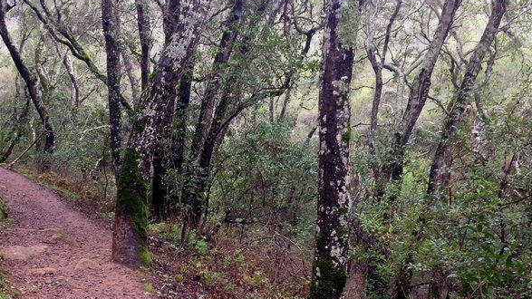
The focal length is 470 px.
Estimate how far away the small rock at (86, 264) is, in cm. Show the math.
Edges: (74, 266), (99, 265)
Real size ~ 42.6 cm
Size in pixels = sqrt((99 - 74)**2 + (266 - 265)**2) = 25 px
Distance from the camera = focal length * real size / size in pixels = 470 * 42.6 / 25 = 800.9 cm
